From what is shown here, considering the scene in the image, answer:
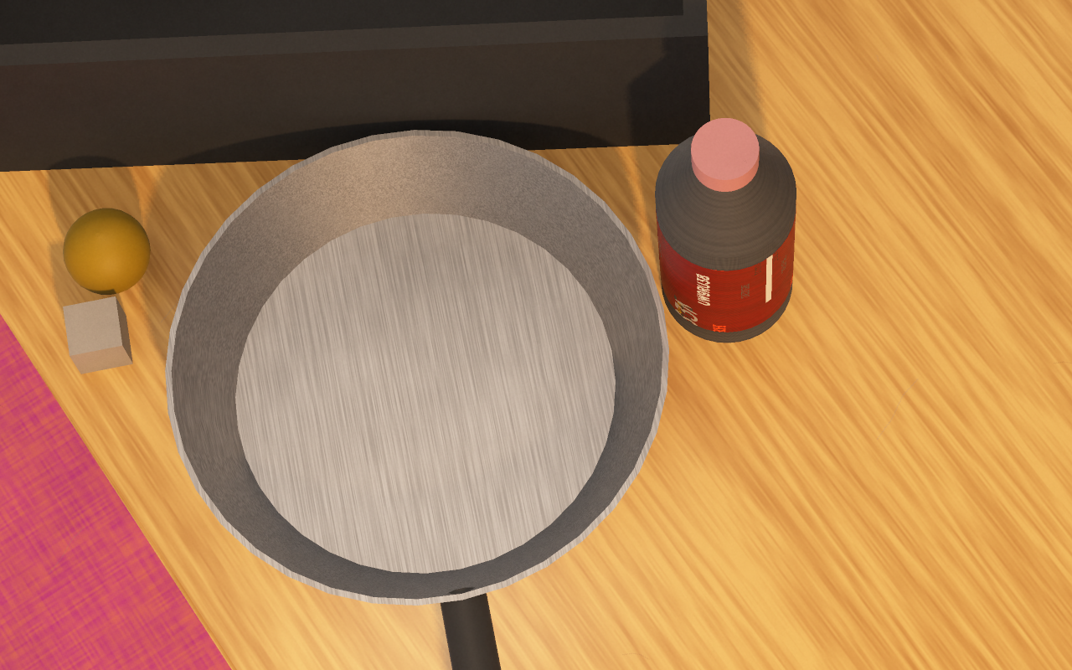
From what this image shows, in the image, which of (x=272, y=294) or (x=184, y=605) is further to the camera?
(x=184, y=605)

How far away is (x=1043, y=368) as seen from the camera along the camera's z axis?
4.582 feet

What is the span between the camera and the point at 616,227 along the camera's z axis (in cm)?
138.9

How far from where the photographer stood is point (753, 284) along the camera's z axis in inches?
52.98

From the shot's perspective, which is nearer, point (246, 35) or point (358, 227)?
point (246, 35)

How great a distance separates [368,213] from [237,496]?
0.532ft

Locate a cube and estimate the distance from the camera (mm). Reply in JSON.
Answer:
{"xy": [97, 335], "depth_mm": 1407}

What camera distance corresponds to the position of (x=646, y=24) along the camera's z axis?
1342mm

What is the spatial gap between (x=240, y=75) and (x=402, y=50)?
0.081 meters

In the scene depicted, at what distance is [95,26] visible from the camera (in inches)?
58.79

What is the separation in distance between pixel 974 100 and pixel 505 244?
0.807 ft

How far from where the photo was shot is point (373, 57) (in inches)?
53.33

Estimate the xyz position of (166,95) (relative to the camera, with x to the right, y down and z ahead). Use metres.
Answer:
(-0.177, -0.115, 1.389)

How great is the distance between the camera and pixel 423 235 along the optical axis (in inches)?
56.64

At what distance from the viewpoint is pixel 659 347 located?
1.368 metres

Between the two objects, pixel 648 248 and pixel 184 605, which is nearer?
pixel 648 248

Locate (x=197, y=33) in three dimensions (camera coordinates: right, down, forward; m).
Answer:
(-0.174, -0.155, 1.488)

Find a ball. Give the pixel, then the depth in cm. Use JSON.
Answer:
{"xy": [106, 251], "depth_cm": 140.7}

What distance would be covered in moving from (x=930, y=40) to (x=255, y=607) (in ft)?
1.450
